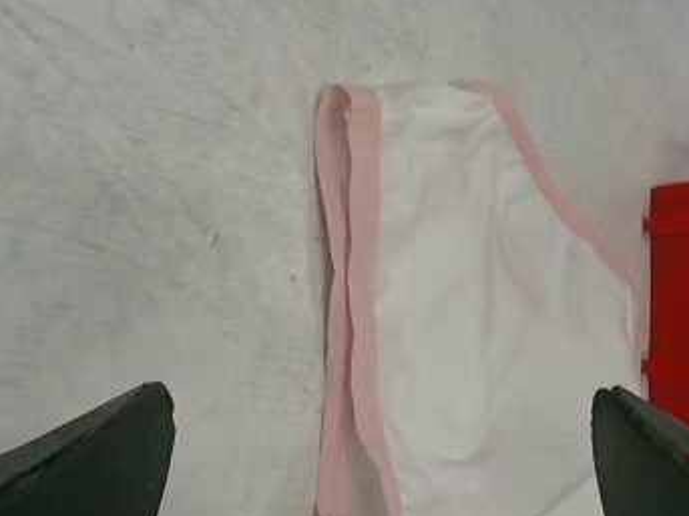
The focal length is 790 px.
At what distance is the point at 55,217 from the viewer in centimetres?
26.0

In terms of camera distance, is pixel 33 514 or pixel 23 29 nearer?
pixel 33 514

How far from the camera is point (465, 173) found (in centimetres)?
37.1

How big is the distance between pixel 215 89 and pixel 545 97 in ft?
0.651

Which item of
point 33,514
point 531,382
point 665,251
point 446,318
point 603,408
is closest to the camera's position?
point 33,514

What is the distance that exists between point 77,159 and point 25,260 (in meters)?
0.037

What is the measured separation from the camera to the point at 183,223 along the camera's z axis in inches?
11.33

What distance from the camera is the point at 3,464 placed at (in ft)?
0.342

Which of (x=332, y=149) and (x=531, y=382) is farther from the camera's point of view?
(x=531, y=382)

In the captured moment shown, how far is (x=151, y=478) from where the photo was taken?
13.8 cm

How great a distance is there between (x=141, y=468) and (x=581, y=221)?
348 mm

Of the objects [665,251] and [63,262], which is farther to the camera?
[665,251]

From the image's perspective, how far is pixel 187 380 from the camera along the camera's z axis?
285mm

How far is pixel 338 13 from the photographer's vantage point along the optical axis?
1.103 ft

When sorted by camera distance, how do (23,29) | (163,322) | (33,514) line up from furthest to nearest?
1. (163,322)
2. (23,29)
3. (33,514)

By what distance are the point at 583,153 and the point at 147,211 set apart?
0.860ft

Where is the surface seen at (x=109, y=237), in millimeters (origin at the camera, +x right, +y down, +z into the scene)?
(-78, -6, 271)

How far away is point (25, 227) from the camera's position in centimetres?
25.4

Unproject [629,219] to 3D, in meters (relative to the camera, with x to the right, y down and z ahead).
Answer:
(0.173, -0.023, 0.468)

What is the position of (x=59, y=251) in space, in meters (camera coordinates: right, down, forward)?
(-0.090, -0.002, 0.260)

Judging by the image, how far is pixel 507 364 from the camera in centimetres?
39.1

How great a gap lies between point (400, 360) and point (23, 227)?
164 millimetres

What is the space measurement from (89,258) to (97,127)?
0.043 metres
